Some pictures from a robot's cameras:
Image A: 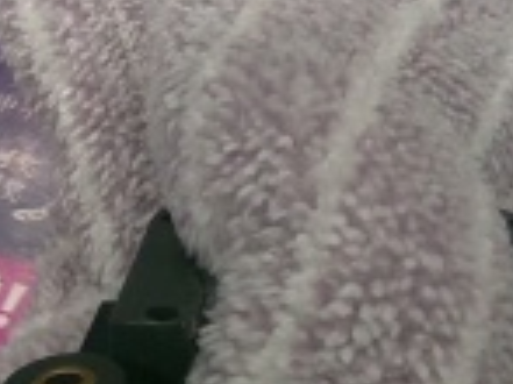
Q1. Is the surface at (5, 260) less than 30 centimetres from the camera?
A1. Yes

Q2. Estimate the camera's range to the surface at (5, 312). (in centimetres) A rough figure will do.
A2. 12 centimetres

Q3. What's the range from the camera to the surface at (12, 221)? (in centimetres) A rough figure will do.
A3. 13 centimetres

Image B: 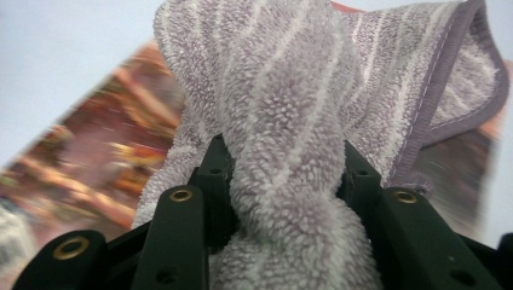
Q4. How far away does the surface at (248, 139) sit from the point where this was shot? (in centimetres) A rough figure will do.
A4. 7 centimetres

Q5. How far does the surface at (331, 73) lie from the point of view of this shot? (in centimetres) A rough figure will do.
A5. 9 centimetres

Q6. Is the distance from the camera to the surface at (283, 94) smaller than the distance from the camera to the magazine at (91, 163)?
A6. Yes

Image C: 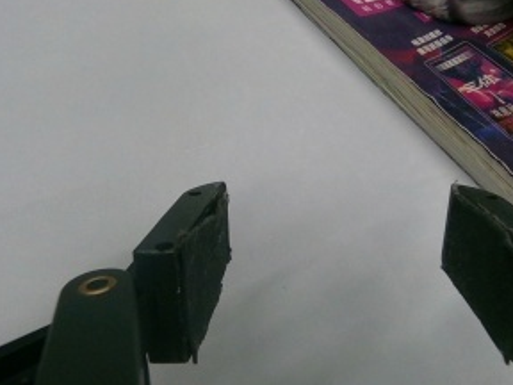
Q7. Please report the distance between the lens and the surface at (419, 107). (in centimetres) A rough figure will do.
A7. 17 centimetres

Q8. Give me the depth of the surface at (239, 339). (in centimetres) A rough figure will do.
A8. 11 centimetres

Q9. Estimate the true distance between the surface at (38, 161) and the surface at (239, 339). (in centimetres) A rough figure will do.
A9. 10 centimetres

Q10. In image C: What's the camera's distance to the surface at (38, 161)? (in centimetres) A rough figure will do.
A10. 15 centimetres

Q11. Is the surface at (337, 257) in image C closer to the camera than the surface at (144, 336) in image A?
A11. No

